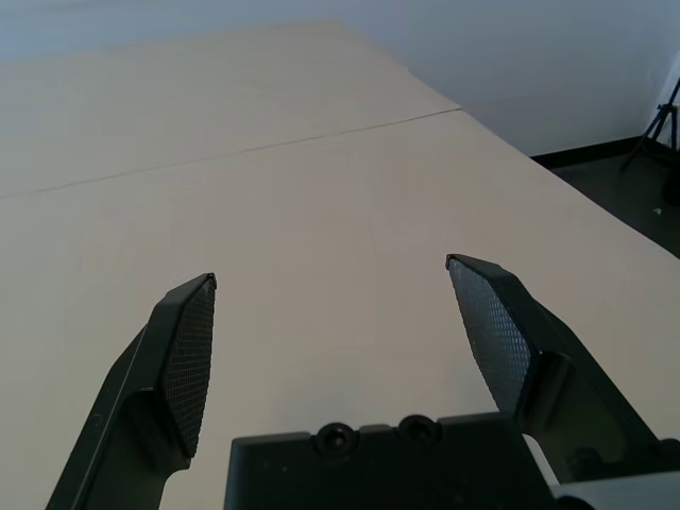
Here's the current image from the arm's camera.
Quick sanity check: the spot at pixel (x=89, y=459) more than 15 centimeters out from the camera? No
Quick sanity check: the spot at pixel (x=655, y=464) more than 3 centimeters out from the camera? Yes
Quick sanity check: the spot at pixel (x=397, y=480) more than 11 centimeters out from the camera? No
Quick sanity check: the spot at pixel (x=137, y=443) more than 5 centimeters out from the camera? Yes
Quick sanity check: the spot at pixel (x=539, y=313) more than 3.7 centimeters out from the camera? Yes
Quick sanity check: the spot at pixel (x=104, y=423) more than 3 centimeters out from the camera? Yes
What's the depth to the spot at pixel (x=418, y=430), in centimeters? 6.6 centimeters
